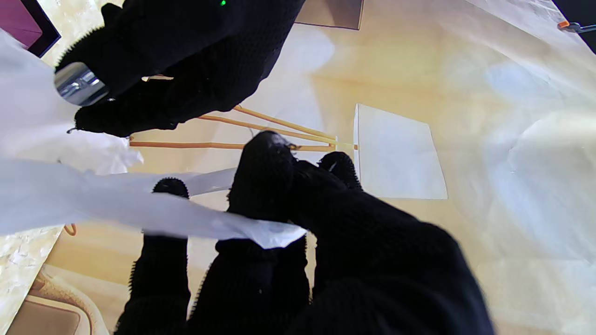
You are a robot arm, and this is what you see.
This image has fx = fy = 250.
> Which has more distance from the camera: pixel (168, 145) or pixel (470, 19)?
Between pixel (470, 19) and pixel (168, 145), the more distant from the lens is pixel (470, 19).
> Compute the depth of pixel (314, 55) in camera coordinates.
Pixel (314, 55) appears at a camera distance of 570mm.
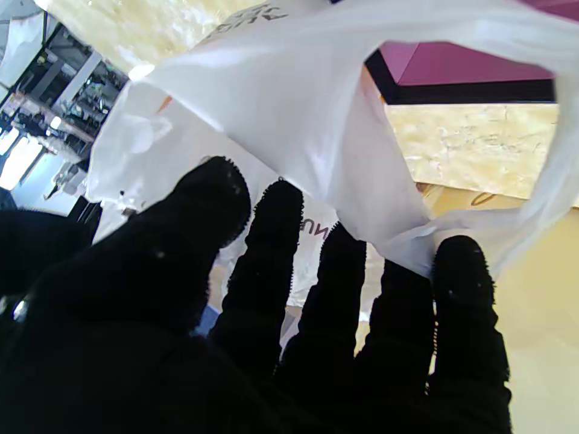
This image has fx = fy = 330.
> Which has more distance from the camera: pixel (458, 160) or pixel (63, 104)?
Between pixel (63, 104) and pixel (458, 160), the more distant from the lens is pixel (63, 104).
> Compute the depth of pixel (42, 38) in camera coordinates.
Pixel (42, 38) appears at a camera distance of 2161mm.
